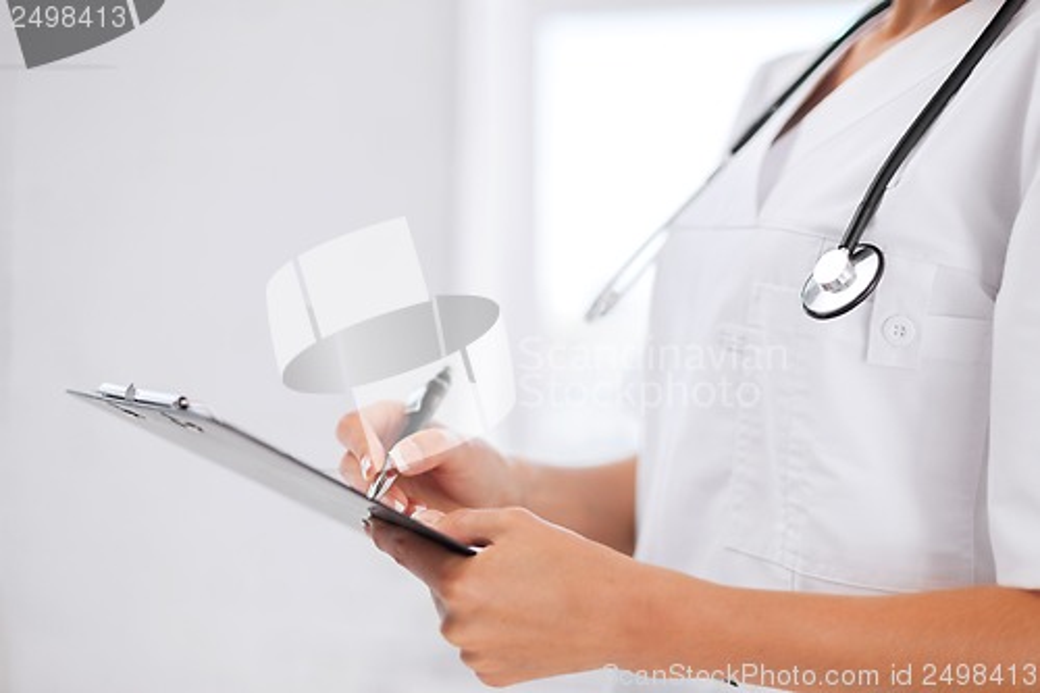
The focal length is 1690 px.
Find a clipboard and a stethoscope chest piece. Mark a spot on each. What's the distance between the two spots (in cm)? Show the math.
Clipboard: at (250, 456), depth ~ 84.7 cm
Stethoscope chest piece: at (841, 281), depth ~ 92.7 cm
Difference in the image plane ~ 32.5 cm
Depth difference = 92.7 - 84.7 = 8.0 cm
Distance = sqrt(difference in the image plane**2 + depth difference**2) = sqrt(32.5**2 + 8.0**2) = 33.5 cm
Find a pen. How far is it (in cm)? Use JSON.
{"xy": [412, 425], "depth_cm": 109.8}
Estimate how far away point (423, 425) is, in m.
1.105
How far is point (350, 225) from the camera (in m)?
1.290
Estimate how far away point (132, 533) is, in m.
1.131
